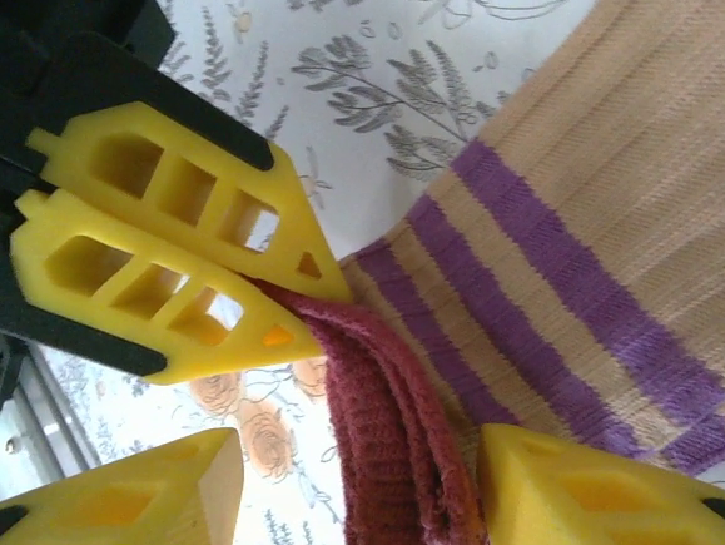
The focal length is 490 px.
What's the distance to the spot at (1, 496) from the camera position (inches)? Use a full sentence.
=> The camera is separated from the spot at (1, 496) by 14.3 inches.
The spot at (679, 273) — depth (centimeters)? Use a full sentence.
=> From the lens, the spot at (679, 273) is about 9.7 centimeters away.
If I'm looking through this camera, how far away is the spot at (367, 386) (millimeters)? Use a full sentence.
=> The depth of the spot at (367, 386) is 97 millimeters.
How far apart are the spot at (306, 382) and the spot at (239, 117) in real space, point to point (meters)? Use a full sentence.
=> The vector from the spot at (306, 382) to the spot at (239, 117) has a length of 0.105 meters.
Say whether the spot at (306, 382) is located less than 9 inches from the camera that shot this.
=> yep
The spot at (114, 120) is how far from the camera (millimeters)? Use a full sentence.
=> The z-distance from the camera to the spot at (114, 120) is 82 millimeters.
